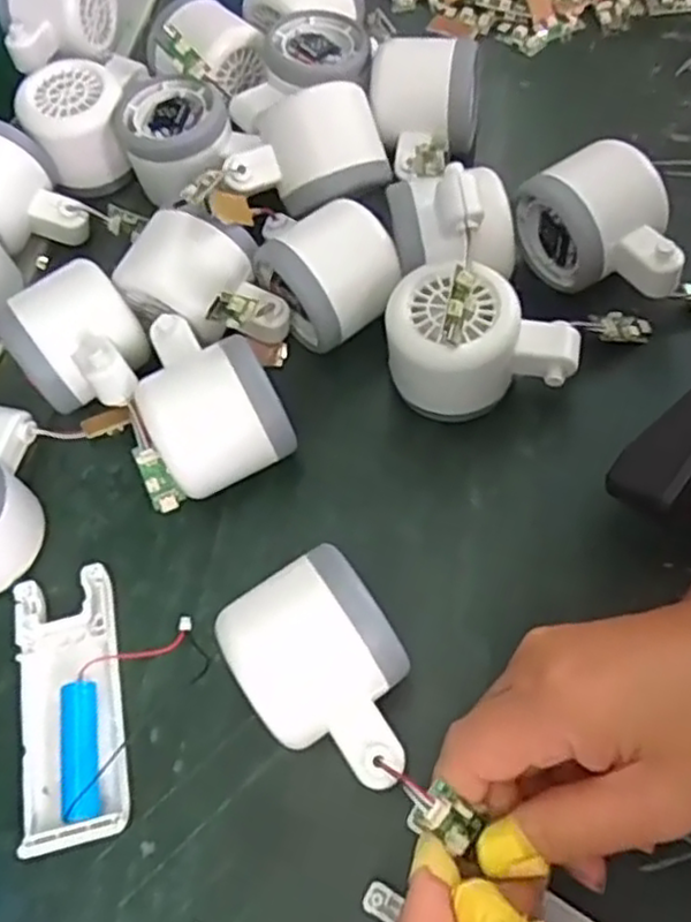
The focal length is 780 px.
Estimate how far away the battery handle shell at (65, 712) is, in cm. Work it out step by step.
Edge pixels: (85, 565), (89, 844)
Physical size ~ 11.3 cm
Size in pixels = sqrt((89 - 85)**2 + (844 - 565)**2) = 279 px
Depth = focal length * physical size / size in pixels = 780 * 11.3 / 279 = 31.6 cm
